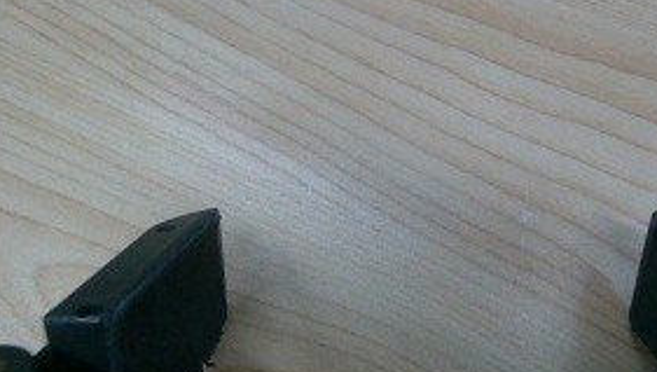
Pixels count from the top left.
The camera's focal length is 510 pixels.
The spot at pixel 379,291 has a depth from the camera of 4 inches.
Between the spot at pixel 445,223 and the spot at pixel 113,324, the one that comes first in depth is the spot at pixel 113,324.
From the viewpoint of this photo, the spot at pixel 314,200 is 5 inches away.
Straight-line distance, the spot at pixel 538,12 to the spot at pixel 581,167: 2 inches.
Looking through the camera, the spot at pixel 581,167 is about 4 inches away.
The camera's distance to the spot at pixel 527,157 comes out to 5 inches.
